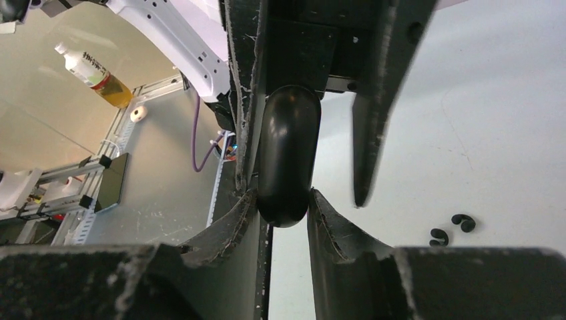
**Question:** I need to know which is nearer the camera, the spot at pixel [161, 117] or the spot at pixel [284, 277].
A. the spot at pixel [161, 117] B. the spot at pixel [284, 277]
**Answer:** B. the spot at pixel [284, 277]

**Question:** Estimate the real-world distance between the spot at pixel [395, 22] and the spot at pixel [162, 183].
A. 25 inches B. 14 inches
**Answer:** A. 25 inches

**Question:** Can you tell if the spot at pixel [495, 94] is closer to the camera than the spot at pixel [498, 255]?
A. No B. Yes
**Answer:** A. No

**Question:** So how far away from us is the spot at pixel [429, 58] in this picture?
A. 22 inches B. 7 inches C. 12 inches D. 4 inches
**Answer:** A. 22 inches

**Question:** In this photo, does the spot at pixel [162, 183] lie less than 40 inches from the point the shot was taken from?
A. Yes B. No
**Answer:** A. Yes

